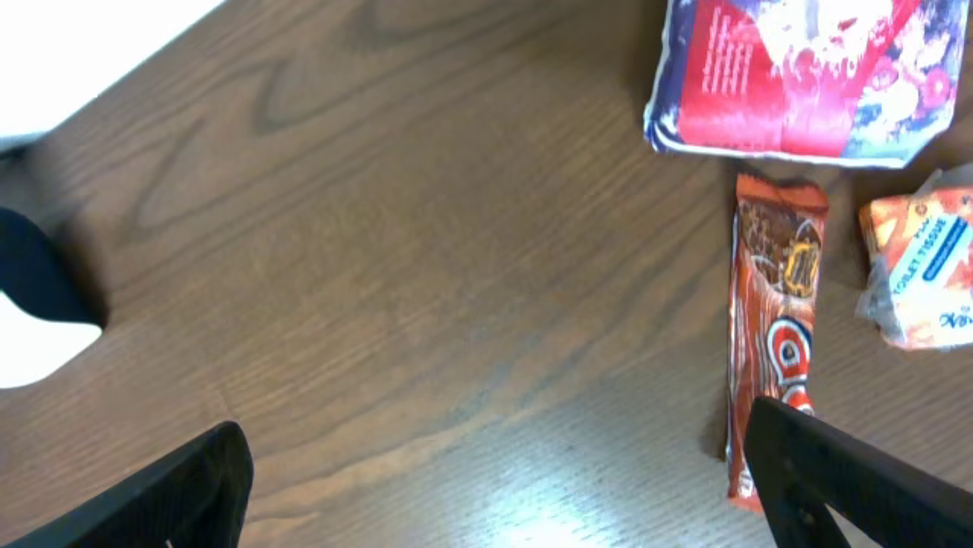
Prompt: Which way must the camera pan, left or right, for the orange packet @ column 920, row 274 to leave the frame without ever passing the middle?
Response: left

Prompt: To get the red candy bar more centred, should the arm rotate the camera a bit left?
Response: no

